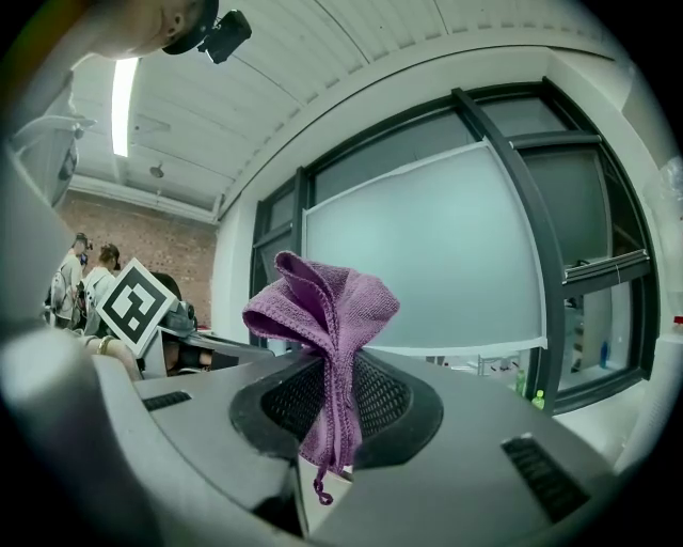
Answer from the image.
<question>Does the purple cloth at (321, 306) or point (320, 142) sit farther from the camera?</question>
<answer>point (320, 142)</answer>
